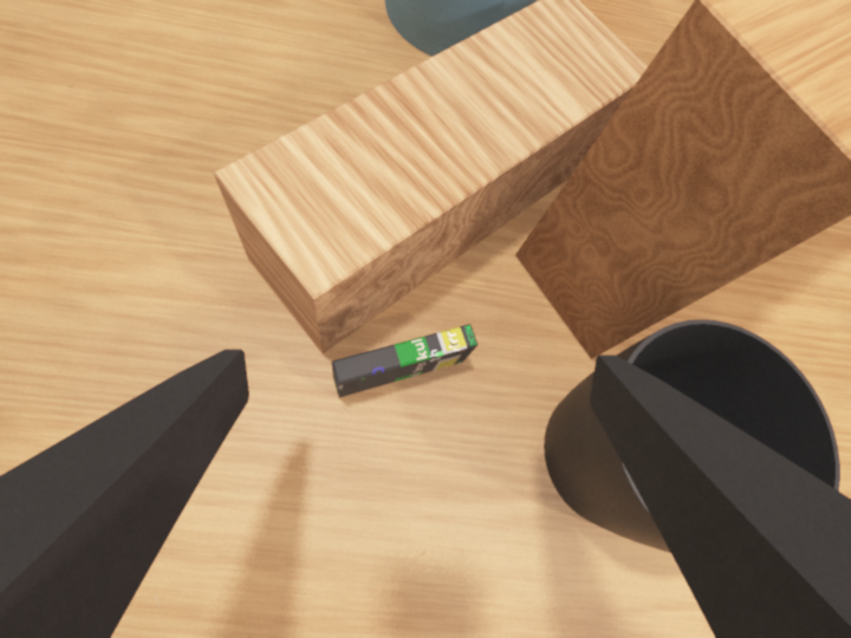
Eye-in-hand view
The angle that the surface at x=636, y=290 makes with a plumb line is 0 degrees.
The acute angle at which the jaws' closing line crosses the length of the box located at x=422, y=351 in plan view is 19 degrees.
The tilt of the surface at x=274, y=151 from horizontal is 0 degrees.
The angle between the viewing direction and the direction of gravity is 21 degrees.
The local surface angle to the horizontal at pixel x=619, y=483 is 89 degrees.
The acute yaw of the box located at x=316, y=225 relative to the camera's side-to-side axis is 40 degrees.
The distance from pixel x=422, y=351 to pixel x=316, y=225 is 6.4 cm.
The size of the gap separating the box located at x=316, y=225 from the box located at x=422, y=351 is 1.1 cm.
